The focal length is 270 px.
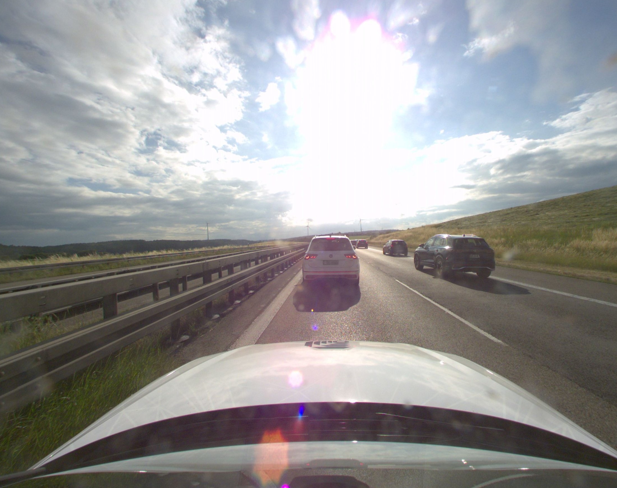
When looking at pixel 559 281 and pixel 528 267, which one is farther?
pixel 528 267

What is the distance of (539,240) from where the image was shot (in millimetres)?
24655

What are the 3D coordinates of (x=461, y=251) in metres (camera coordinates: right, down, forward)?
(5.36, 0.27, 9.14)

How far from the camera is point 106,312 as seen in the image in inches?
132

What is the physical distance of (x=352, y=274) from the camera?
7989 mm

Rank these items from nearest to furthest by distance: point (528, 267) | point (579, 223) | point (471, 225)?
1. point (528, 267)
2. point (579, 223)
3. point (471, 225)

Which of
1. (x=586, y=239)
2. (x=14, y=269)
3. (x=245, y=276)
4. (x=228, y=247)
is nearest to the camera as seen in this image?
(x=245, y=276)

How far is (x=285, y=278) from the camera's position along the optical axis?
10.8m

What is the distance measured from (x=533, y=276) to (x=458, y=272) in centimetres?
316

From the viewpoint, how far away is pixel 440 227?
74709 millimetres

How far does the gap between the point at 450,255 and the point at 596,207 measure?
47.8 metres

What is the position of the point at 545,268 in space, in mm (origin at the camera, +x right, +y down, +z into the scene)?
(10830, 1107, 11775)

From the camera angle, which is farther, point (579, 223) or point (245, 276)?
point (579, 223)

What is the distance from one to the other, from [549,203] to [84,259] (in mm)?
83360

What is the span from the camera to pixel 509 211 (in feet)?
227

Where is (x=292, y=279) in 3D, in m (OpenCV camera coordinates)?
(-0.56, 1.34, 10.43)

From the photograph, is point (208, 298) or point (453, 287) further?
point (453, 287)

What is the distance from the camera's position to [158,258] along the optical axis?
87.2ft

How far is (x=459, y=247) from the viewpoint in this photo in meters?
9.27

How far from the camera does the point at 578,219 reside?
107 feet

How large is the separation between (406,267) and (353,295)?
24.6ft

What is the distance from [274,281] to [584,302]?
8836mm

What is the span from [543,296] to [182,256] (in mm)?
31295
